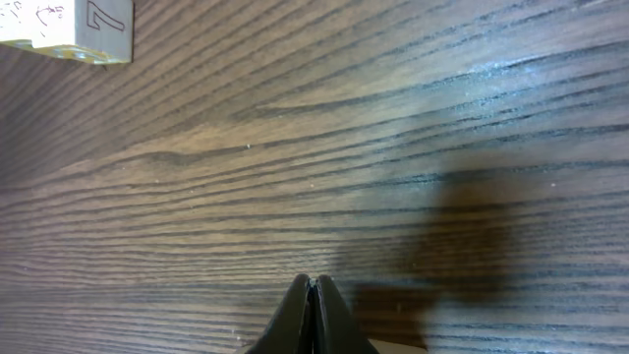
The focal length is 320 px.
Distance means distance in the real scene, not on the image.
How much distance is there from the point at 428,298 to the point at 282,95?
0.092 m

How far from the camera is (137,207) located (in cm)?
16.6

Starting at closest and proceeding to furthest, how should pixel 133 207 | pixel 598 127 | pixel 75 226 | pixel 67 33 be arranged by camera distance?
1. pixel 598 127
2. pixel 67 33
3. pixel 133 207
4. pixel 75 226

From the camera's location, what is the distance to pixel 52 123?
195 mm

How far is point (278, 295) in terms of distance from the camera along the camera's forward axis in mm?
133

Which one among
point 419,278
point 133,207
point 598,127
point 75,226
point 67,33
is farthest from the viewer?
point 75,226

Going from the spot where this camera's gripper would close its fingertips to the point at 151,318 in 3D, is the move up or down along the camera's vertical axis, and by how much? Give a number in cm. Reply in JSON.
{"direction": "down", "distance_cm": 4.0}

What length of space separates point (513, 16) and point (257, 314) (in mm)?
143

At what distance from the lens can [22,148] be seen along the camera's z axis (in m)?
0.211

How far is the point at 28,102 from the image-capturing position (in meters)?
0.205

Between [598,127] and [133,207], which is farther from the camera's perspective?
[133,207]

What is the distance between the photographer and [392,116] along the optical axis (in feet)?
0.363

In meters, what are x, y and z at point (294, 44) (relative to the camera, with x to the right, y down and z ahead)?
(-0.007, -0.051, 0.125)

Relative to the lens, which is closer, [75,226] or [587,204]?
[587,204]

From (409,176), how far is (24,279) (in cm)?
26.4

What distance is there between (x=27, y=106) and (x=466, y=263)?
0.877ft

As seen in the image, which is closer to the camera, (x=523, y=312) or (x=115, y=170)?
(x=523, y=312)

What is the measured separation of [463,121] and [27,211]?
10.49 inches

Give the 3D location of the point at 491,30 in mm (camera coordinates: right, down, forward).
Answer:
(55, -44, 97)

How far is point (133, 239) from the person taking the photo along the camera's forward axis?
169 mm

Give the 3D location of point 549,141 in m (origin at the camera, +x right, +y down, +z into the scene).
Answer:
(0.069, -0.010, 0.092)

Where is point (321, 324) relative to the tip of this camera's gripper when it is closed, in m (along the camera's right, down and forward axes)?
(0.002, -0.003, -0.027)

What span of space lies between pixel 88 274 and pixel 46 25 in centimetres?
13.4

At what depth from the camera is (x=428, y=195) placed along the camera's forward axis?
0.107 metres

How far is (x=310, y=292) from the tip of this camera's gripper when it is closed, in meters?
0.008

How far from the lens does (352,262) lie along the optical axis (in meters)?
0.119

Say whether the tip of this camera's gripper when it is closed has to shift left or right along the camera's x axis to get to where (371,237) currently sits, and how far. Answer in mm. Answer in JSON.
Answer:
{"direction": "right", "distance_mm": 22}
